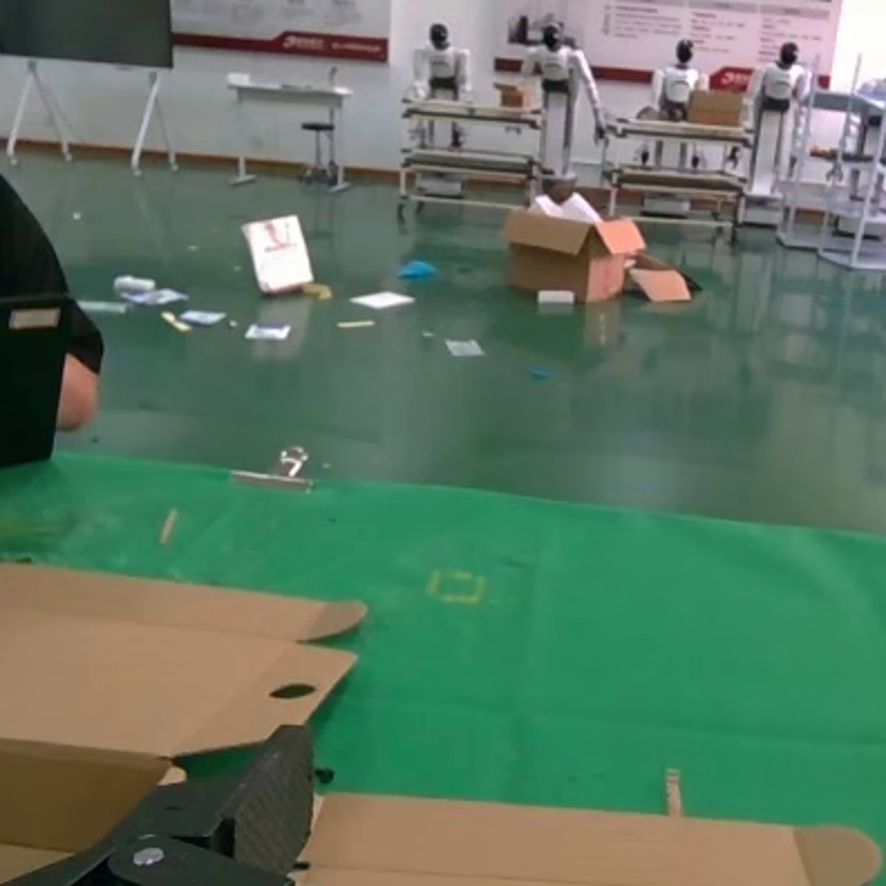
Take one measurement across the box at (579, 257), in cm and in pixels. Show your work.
True size ≈ 58.3 cm
Endpoints: (508, 250), (624, 262)
Size in the image = √((624 − 508)² + (262 − 250)²) = 117 px
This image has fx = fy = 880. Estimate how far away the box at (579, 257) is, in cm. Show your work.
Depth = focal length × true size ÷ size in the image = 880 × 58.3 ÷ 117 = 438.5 cm
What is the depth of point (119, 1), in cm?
600.7
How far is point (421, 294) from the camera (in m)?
4.349
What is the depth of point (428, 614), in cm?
60.8
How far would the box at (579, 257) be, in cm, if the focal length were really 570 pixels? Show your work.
Depth = focal length × true size ÷ size in the image = 570 × 58.3 ÷ 117 = 284.0 cm
